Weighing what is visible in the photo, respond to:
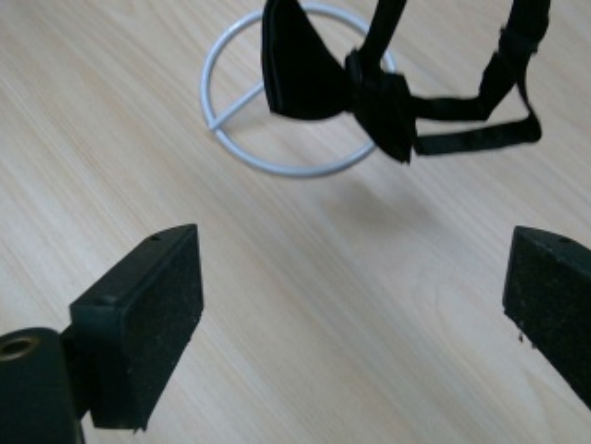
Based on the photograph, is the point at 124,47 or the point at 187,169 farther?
the point at 124,47

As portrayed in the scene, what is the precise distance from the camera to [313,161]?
0.874 ft

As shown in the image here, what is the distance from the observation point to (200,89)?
0.28 meters

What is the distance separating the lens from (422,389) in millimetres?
224

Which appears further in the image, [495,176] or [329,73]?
[495,176]

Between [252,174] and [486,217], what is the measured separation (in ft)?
0.51

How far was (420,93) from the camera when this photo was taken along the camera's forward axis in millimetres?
279

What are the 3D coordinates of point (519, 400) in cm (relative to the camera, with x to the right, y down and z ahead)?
(12.8, 10.2, 22.0)

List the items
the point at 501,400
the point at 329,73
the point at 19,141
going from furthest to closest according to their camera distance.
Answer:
1. the point at 19,141
2. the point at 501,400
3. the point at 329,73

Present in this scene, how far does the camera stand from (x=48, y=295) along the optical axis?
0.25m

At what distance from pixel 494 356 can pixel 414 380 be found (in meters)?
0.05

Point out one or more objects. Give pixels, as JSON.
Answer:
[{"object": "bow tie", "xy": [340, 84]}]

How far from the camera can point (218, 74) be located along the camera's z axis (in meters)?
0.29

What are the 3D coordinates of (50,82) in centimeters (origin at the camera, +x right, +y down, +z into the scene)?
(-17.1, -9.8, 28.9)

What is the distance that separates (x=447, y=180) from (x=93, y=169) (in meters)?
0.23

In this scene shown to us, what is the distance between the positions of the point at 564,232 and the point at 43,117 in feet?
1.16

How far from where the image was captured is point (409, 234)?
0.821 feet

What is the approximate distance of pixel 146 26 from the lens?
301 mm
